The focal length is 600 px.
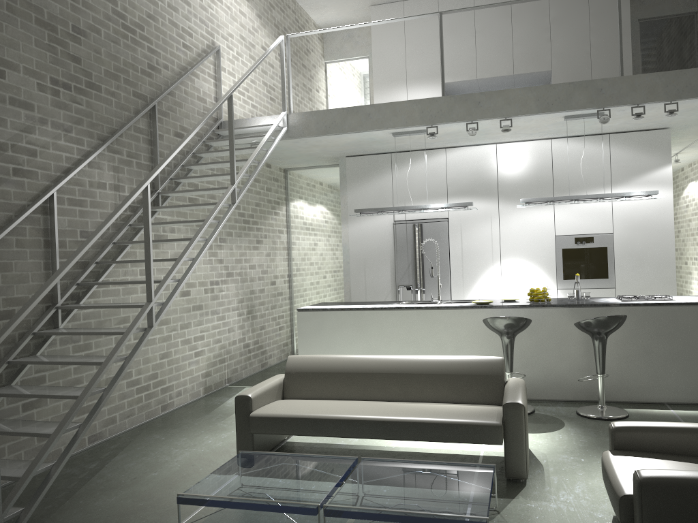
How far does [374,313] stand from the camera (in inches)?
260

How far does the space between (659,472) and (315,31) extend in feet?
20.0

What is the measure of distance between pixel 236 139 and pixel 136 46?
1456 mm

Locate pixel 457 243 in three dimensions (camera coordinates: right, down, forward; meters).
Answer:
(1.47, -0.25, 8.23)

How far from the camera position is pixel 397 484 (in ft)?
10.9

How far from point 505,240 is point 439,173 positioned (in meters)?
1.27

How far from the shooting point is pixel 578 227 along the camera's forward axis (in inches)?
307

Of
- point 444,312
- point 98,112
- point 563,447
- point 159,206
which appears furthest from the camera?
point 444,312

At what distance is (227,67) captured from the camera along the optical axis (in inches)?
308

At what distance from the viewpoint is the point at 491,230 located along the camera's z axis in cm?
810

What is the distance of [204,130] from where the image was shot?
23.6 feet

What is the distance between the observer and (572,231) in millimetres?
7816

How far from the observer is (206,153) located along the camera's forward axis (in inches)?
267

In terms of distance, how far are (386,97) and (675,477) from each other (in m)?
8.97

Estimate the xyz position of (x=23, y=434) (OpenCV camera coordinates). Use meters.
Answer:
(-1.97, 1.05, 3.65)

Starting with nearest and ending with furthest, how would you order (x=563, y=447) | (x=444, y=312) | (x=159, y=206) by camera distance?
1. (x=563, y=447)
2. (x=159, y=206)
3. (x=444, y=312)

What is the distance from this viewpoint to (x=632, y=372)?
589cm

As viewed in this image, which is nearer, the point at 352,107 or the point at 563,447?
the point at 563,447

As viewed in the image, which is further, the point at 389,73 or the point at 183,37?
the point at 389,73

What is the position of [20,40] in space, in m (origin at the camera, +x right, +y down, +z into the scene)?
(-2.49, -1.67, 4.57)

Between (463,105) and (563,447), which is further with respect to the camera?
(463,105)

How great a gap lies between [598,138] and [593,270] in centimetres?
169

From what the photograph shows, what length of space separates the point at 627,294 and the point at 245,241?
16.4 feet
